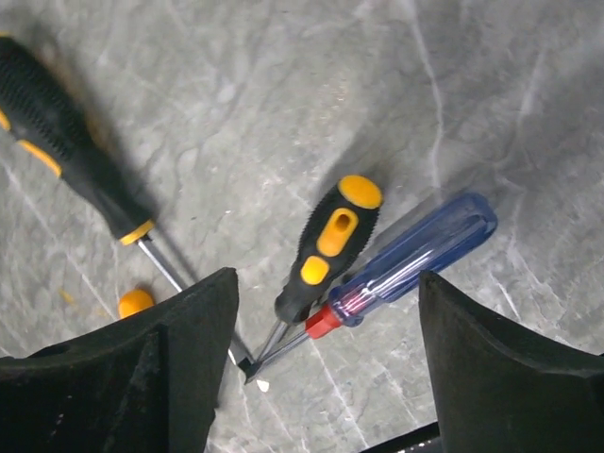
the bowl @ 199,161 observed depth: Not in view
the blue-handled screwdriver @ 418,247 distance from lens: 15.7 centimeters
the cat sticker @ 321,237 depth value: Not in view
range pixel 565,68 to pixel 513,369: 11.3 centimeters
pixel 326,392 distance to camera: 23.8 centimeters
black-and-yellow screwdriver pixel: 329,238
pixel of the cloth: Not found
